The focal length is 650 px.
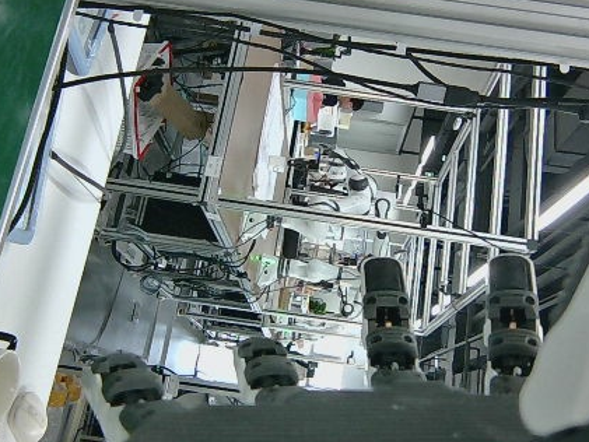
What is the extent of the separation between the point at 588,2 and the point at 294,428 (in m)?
0.564

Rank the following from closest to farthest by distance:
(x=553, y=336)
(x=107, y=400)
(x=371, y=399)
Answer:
(x=553, y=336), (x=371, y=399), (x=107, y=400)

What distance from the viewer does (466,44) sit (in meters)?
0.557

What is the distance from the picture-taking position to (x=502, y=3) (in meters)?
0.550

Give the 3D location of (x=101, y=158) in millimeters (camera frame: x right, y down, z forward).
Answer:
(-358, -116, 1227)

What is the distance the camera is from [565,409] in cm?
8.4

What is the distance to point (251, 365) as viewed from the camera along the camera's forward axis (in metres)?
0.213

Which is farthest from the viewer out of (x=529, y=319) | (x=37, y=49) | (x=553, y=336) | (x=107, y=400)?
(x=37, y=49)

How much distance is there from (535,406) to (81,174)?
109.3 centimetres

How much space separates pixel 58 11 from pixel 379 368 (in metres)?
0.291

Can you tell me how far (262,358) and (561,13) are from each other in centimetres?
47.0

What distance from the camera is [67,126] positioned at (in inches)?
41.10

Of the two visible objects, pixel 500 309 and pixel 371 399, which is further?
pixel 500 309

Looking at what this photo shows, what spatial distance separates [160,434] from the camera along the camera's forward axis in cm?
9.9

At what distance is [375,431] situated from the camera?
10.1 centimetres

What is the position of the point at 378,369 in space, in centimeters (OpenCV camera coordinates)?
(2.9, 5.2, 22.7)

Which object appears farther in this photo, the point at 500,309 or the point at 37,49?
the point at 37,49

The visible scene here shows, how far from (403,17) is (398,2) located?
0.014 meters

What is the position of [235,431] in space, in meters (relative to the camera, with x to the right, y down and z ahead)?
(-0.009, 0.032, 0.100)

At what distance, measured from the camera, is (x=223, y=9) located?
571 millimetres

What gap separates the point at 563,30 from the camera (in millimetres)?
546

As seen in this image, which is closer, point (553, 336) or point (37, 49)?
point (553, 336)

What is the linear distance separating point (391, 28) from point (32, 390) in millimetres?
850
